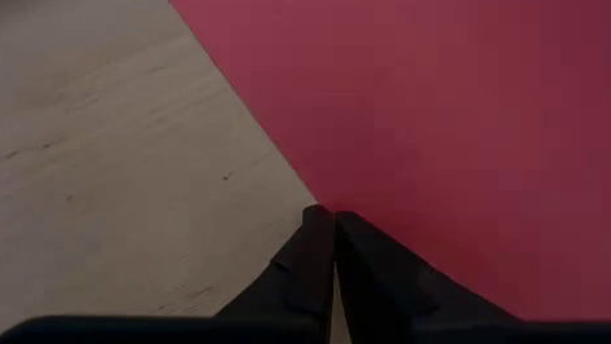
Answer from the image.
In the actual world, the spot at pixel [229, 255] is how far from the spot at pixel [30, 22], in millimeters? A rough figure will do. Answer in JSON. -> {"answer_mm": 76}
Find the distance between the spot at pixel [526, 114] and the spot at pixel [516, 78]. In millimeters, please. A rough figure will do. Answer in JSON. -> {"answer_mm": 10}
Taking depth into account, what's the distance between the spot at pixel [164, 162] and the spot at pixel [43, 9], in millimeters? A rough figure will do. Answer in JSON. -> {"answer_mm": 50}
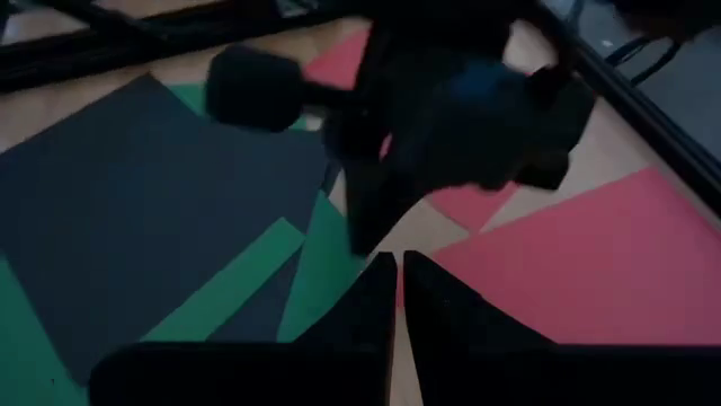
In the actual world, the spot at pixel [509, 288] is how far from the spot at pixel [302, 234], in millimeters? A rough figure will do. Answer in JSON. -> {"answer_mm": 194}
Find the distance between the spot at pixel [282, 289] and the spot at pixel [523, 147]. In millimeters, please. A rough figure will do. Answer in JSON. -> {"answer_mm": 249}
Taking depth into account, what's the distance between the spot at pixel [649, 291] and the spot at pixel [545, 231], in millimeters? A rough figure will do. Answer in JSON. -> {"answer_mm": 95}
